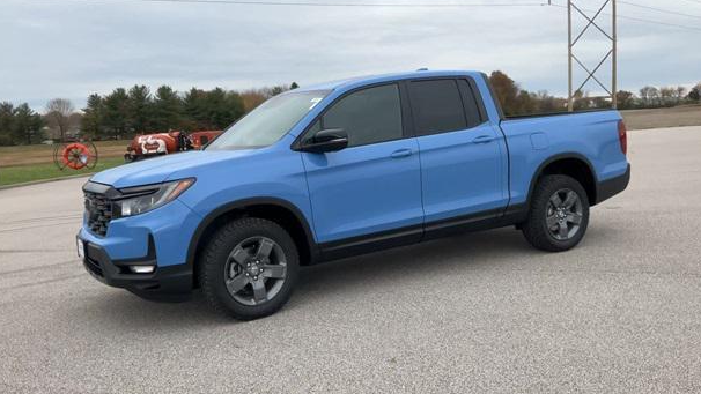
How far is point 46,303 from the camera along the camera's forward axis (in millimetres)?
5525

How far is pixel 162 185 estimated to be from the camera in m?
4.36

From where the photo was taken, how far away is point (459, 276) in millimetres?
5619

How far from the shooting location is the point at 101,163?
29.8m

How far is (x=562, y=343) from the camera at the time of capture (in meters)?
3.91

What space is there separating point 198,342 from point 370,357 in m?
1.30

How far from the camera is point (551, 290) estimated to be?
5.01m

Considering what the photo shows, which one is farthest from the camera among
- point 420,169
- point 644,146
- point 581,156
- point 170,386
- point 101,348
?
point 644,146

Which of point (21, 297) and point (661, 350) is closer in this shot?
point (661, 350)

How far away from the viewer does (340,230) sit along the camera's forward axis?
16.3ft

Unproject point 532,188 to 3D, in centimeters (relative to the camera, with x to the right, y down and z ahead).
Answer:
(178, -8, 598)

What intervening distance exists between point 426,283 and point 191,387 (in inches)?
97.4

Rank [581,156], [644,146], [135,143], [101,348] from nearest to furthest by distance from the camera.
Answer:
[101,348]
[581,156]
[644,146]
[135,143]

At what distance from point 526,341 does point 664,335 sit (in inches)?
34.6

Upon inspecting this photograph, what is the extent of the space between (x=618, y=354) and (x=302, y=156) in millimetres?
2628

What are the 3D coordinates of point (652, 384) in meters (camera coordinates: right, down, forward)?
(1.63, 1.01, 3.31)

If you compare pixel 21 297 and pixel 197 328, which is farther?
pixel 21 297

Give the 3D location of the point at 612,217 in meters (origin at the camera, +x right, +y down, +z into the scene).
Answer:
(3.44, 0.27, 8.06)

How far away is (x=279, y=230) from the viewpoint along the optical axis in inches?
187

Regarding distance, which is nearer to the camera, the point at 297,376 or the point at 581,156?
the point at 297,376

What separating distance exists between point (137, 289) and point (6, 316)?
168 cm

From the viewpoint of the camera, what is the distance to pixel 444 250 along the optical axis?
6725 mm

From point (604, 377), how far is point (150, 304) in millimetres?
3704
